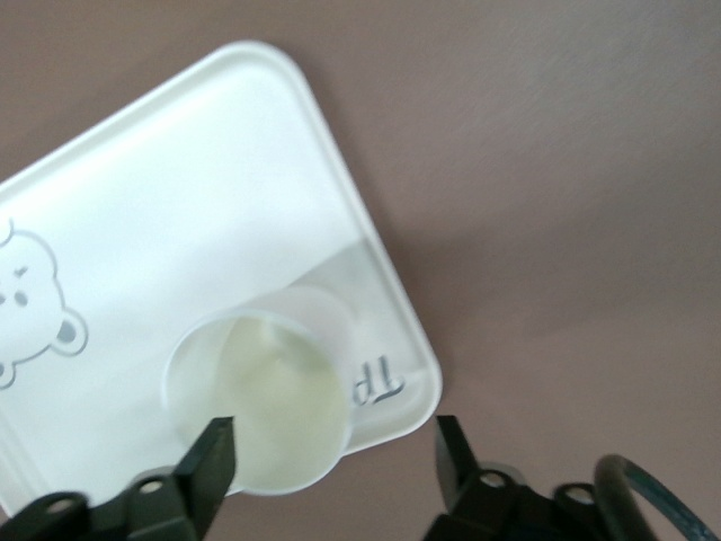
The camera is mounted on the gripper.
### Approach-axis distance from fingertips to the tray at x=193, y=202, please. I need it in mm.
Estimated 82 mm.

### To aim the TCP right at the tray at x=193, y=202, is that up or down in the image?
Up, in the image.

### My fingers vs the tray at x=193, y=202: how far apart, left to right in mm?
80 mm to the left, roughly.

